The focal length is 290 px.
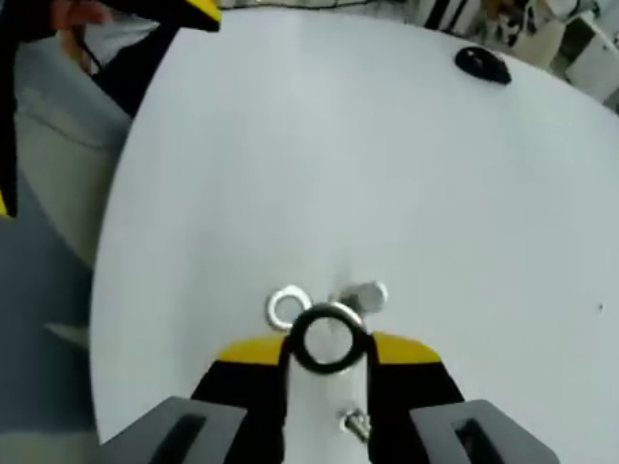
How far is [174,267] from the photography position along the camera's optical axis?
0.21 meters

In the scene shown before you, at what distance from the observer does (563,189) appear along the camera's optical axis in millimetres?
280

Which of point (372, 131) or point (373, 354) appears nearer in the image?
point (373, 354)

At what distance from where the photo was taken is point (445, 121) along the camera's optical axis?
28.8 cm

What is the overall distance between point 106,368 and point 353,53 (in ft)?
1.41

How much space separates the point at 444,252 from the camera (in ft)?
0.77

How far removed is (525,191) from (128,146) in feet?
1.45

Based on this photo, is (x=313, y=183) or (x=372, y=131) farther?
(x=372, y=131)

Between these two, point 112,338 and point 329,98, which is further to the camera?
point 329,98

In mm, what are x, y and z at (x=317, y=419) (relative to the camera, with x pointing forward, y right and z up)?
(184, 5, -141)

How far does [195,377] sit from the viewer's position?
0.19 meters

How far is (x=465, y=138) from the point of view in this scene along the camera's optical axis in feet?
0.93

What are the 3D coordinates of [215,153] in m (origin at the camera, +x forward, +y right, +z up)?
(0.248, -0.087, 0.071)

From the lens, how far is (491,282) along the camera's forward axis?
22.9 cm

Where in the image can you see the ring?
[323,342]

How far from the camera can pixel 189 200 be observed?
232 mm

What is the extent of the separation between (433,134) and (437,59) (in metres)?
0.16

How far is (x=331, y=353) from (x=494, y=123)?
0.34 meters
